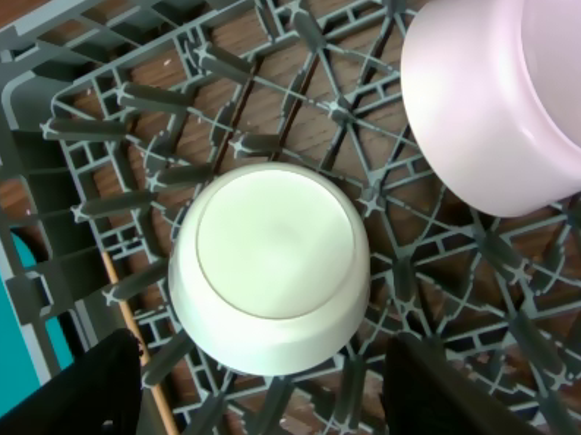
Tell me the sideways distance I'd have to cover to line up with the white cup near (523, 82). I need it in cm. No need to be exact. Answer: 10 to the right
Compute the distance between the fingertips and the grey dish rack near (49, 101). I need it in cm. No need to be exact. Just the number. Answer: 32
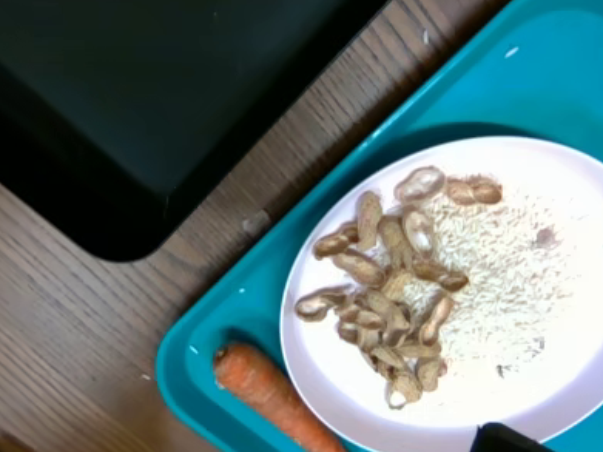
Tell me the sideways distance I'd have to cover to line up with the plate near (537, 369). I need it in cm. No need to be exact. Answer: 17 to the right
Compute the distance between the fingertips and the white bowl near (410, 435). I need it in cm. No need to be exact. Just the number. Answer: 23
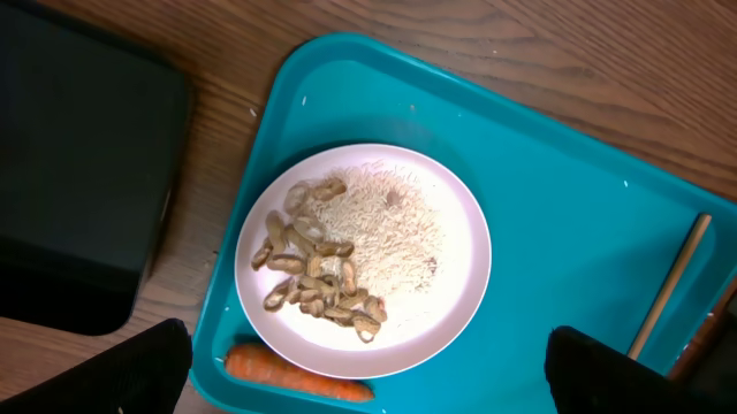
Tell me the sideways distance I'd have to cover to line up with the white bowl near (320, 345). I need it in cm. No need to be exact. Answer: 4 to the left
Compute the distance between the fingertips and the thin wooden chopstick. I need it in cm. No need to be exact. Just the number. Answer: 36
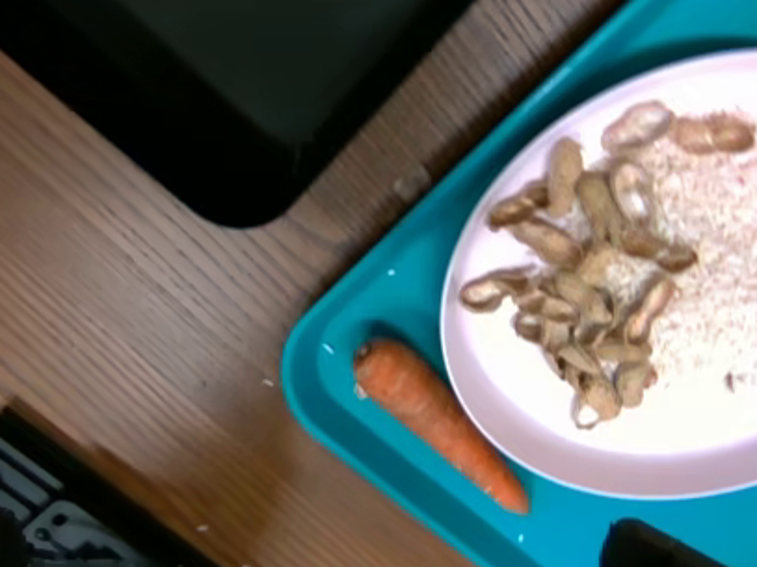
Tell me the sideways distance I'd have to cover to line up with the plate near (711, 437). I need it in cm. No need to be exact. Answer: 18 to the right
